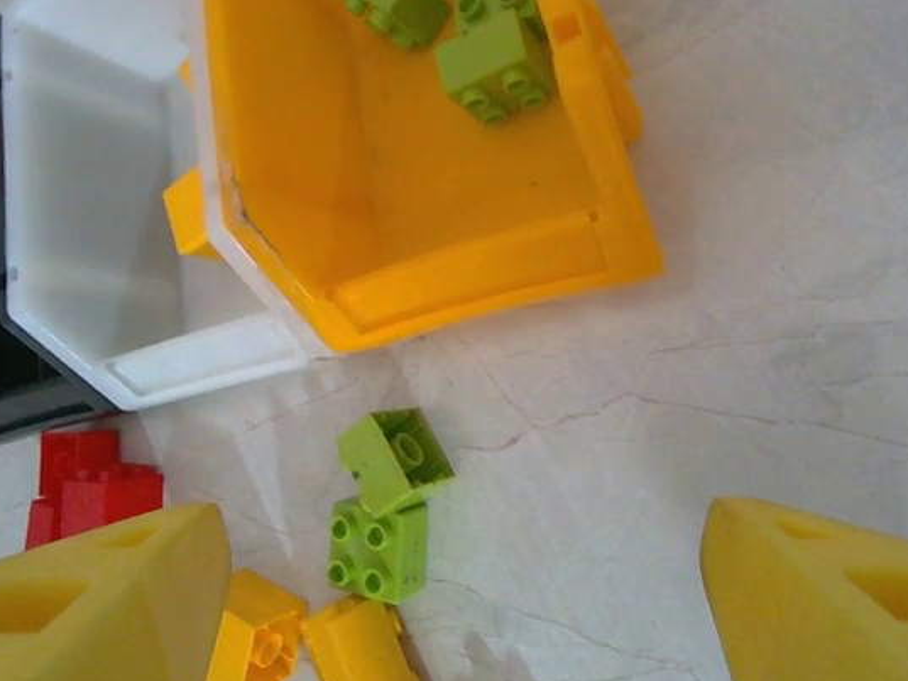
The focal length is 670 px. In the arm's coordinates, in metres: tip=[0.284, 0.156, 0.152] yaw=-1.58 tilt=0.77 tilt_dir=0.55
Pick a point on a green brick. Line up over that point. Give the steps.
Green brick: at (389, 452)
Where the gripper would land: (660, 454)
Gap right in the image ~ -0.084 m
Gap up in the image ~ 0.000 m
Image right, in the arm's axes = (cos(yaw), sin(yaw)) = (cos(-1.58), sin(-1.58)) = (-0.009, -1.000)
Image up, in the arm's axes = (-sin(yaw), cos(yaw)) = (1.000, -0.009)
Move = gap right * image right + gap up * image up = -0.084 * (-0.009, -1.000) + 0.000 * (1.000, -0.009) = (0.001, 0.084) m
Goal = tip + move = (0.284, 0.156) + (0.001, 0.084) = (0.285, 0.240) m
Distance to move = sqrt(0.001**2 + 0.084**2) = 0.084 m
Lined up already (within 0.02 m)? 0.084 >= 0.02, so no
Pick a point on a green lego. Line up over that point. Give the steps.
Green lego: at (401, 4)
Where the gripper would land: (660, 454)
Gap right in the image ~ -0.077 m
Gap up in the image ~ 0.163 m
Image right, in the arm's axes = (cos(yaw), sin(yaw)) = (cos(-1.58), sin(-1.58)) = (-0.009, -1.000)
Image up, in the arm's axes = (-sin(yaw), cos(yaw)) = (1.000, -0.009)
Move = gap right * image right + gap up * image up = -0.077 * (-0.009, -1.000) + 0.163 * (1.000, -0.009) = (0.164, 0.076) m
Goal = tip + move = (0.284, 0.156) + (0.164, 0.076) = (0.448, 0.232) m
Distance to move = sqrt(0.164**2 + 0.076**2) = 0.181 m
Lined up already (within 0.02 m)? 0.181 >= 0.02, so no
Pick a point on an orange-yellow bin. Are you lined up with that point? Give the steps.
Orange-yellow bin: at (401, 218)
Where the gripper would land: (660, 454)
Gap right in the image ~ -0.094 m
Gap up in the image ~ 0.090 m
Image right, in the arm's axes = (cos(yaw), sin(yaw)) = (cos(-1.58), sin(-1.58)) = (-0.009, -1.000)
Image up, in the arm's axes = (-sin(yaw), cos(yaw)) = (1.000, -0.009)
Move = gap right * image right + gap up * image up = -0.094 * (-0.009, -1.000) + 0.090 * (1.000, -0.009) = (0.091, 0.093) m
Goal = tip + move = (0.284, 0.156) + (0.091, 0.093) = (0.375, 0.249) m
Distance to move = sqrt(0.091**2 + 0.093**2) = 0.130 m
Lined up (within 0.02 m)? 0.130 >= 0.02, so no
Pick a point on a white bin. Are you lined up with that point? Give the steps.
White bin: at (158, 325)
Where the gripper would land: (660, 454)
Gap right in the image ~ -0.223 m
Gap up in the image ~ 0.054 m
Image right, in the arm's axes = (cos(yaw), sin(yaw)) = (cos(-1.58), sin(-1.58)) = (-0.009, -1.000)
Image up, in the arm's axes = (-sin(yaw), cos(yaw)) = (1.000, -0.009)
Move = gap right * image right + gap up * image up = -0.223 * (-0.009, -1.000) + 0.054 * (1.000, -0.009) = (0.056, 0.223) m
Goal = tip + move = (0.284, 0.156) + (0.056, 0.223) = (0.340, 0.379) m
Distance to move = sqrt(0.056**2 + 0.223**2) = 0.230 m
Lined up (within 0.02 m)? 0.230 >= 0.02, so no
